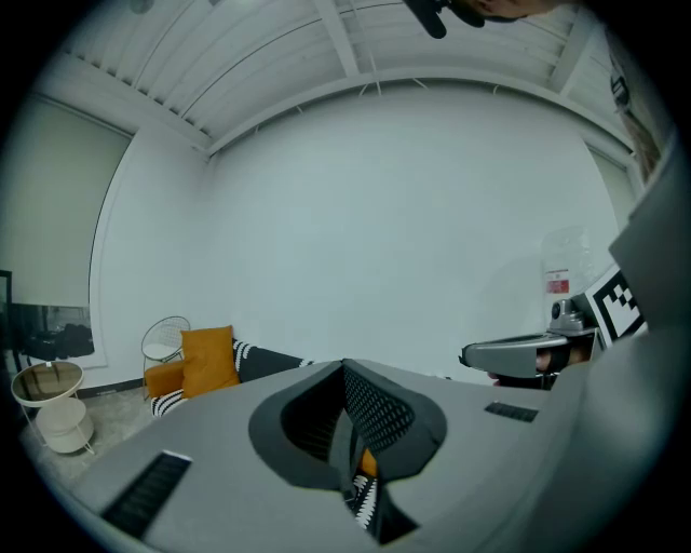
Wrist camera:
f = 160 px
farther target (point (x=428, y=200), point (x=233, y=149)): Point (x=233, y=149)
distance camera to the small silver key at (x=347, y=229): Not in frame
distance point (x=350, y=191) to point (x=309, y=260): 49 cm
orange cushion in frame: Yes
